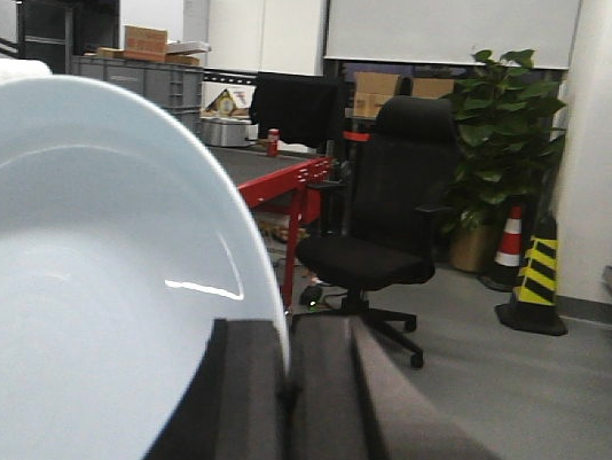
Depth reading at the surface at 107,296 in m? Reply in plain English.
The z-distance from the camera to the surface at 107,296 is 0.171 m.

Camera distance of the surface at 187,170 in m? Reply in plain English.
From the viewpoint of this photo, the surface at 187,170 is 0.158 m away.

Does the surface at 204,392 appear closer to the camera than the surface at 391,122 in this picture? (Y/N)
Y

